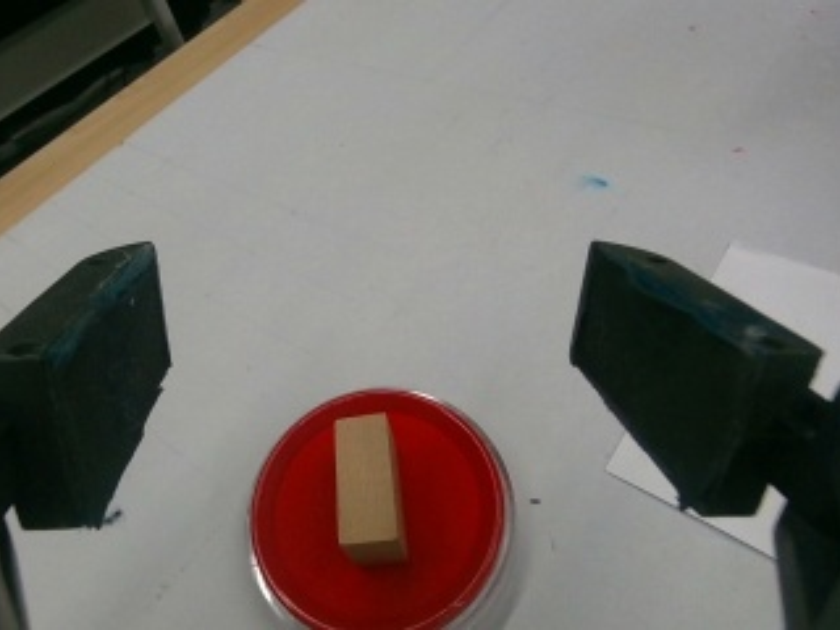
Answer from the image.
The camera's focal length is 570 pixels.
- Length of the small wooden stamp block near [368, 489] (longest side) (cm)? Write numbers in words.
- four centimetres
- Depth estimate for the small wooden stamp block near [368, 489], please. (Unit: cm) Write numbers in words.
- fifteen centimetres
